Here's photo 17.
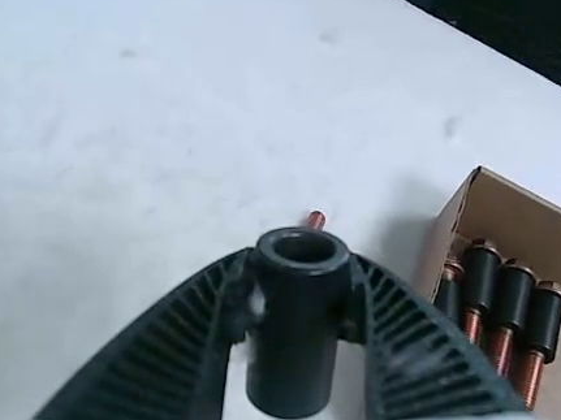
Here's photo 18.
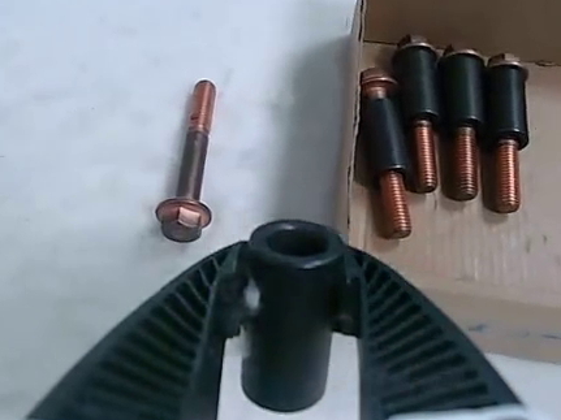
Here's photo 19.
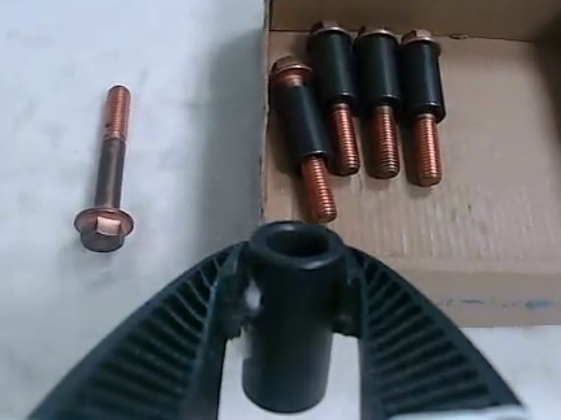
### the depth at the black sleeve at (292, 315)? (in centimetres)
12.4

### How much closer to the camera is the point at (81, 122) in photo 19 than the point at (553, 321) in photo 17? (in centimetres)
4.9

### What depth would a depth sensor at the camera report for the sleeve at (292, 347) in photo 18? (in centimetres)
12.8

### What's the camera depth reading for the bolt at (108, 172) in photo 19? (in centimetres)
22.7

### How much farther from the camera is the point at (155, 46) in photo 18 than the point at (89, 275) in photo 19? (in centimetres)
5.2

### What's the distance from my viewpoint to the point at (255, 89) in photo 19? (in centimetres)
26.0

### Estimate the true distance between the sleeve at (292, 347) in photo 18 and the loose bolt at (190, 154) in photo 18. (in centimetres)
12.2

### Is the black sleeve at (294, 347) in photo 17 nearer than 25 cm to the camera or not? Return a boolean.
True

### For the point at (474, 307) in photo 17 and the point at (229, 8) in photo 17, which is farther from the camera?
point at (229, 8) in photo 17

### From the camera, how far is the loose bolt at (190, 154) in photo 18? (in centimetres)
23.2

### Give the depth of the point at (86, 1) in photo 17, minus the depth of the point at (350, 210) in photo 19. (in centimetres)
15.1

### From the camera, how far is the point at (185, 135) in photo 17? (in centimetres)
33.5

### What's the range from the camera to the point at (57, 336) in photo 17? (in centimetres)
25.5

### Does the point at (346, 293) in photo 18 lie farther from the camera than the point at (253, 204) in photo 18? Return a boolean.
False

